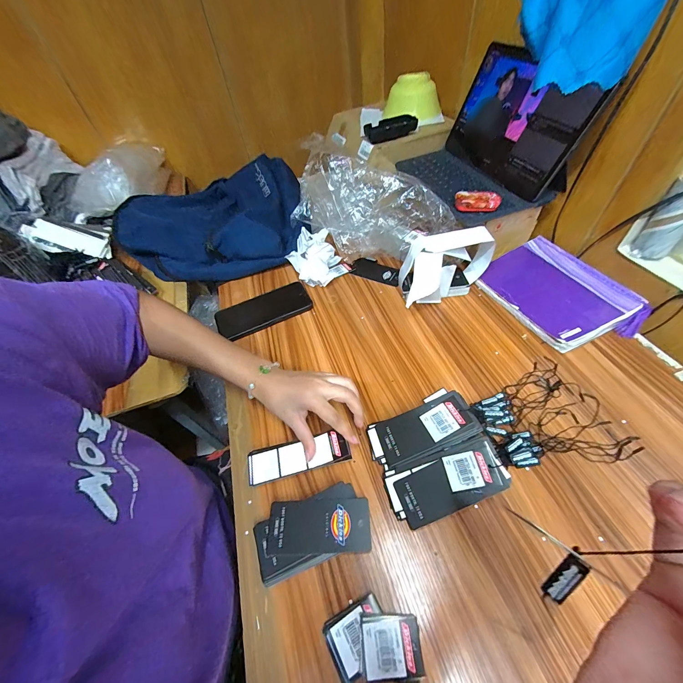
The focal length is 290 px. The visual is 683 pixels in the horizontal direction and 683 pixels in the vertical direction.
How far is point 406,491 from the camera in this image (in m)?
0.323

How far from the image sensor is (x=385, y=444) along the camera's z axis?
357mm

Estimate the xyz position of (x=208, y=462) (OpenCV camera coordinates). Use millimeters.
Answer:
(-220, 200, 486)

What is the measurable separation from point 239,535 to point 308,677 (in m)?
0.134

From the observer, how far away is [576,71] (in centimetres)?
31.8

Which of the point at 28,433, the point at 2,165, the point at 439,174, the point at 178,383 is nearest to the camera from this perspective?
the point at 28,433

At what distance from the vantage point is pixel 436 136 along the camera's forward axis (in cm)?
63.5

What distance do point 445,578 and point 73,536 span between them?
0.306m

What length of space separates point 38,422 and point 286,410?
0.211 m

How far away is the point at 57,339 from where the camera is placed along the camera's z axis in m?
0.225

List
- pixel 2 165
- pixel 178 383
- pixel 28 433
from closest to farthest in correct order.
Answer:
pixel 28 433, pixel 178 383, pixel 2 165

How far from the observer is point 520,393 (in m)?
0.395

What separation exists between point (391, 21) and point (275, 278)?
0.818 meters

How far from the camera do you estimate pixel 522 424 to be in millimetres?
368

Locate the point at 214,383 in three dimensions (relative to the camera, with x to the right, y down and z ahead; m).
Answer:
(-0.268, 0.089, 0.617)

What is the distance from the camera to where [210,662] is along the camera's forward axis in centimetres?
21.5

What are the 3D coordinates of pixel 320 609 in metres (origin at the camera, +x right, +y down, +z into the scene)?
(-0.020, 0.259, 0.284)

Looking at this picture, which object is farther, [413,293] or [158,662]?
[413,293]

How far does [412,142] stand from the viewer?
0.626 m

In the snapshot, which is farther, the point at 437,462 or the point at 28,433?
the point at 437,462

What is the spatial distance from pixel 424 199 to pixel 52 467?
0.519 metres

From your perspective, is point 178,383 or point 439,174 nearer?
point 178,383

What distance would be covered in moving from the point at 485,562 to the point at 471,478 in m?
0.078
